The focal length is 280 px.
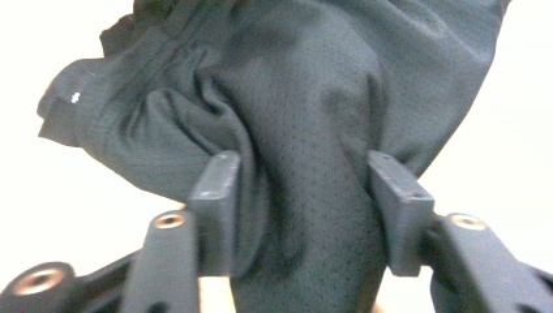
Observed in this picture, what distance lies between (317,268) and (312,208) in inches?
0.65

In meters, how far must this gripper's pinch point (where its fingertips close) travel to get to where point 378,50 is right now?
0.060

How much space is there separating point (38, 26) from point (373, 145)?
0.812 feet

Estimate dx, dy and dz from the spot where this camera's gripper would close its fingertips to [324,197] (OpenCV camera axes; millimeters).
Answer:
(5, 5, -30)

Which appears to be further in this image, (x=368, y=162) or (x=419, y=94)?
(x=419, y=94)

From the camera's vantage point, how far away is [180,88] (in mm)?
129

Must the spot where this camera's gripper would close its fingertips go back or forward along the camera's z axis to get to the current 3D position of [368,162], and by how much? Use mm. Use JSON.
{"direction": "back", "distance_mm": 23}

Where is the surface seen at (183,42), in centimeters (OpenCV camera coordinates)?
(-4.9, -6.0, 14.9)

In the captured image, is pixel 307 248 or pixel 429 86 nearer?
pixel 307 248

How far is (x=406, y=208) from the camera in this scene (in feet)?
0.214

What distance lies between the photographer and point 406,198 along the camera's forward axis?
65 millimetres

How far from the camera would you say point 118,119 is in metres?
0.116

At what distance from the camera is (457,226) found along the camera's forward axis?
0.200 ft

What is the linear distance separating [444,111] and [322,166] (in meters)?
0.061

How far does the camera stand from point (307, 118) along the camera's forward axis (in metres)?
0.088

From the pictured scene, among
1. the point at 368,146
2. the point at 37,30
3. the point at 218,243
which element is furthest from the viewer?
the point at 37,30

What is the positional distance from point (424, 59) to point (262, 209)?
0.086m

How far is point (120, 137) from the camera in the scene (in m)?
0.112

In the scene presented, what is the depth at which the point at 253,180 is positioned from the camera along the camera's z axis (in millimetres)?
94

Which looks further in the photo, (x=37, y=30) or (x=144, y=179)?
(x=37, y=30)

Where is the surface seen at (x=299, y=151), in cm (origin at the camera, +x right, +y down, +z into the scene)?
(0.7, -0.1, 8.7)

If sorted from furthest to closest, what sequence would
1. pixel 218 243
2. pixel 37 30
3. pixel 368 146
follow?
1. pixel 37 30
2. pixel 368 146
3. pixel 218 243

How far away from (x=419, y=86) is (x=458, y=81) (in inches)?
0.68

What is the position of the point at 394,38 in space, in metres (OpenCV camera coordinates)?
(0.048, -0.048, 0.114)

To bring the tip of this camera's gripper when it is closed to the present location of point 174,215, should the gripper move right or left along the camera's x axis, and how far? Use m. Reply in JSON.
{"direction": "left", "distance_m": 0.033}

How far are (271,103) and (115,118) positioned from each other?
0.067 metres

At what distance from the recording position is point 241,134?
100mm
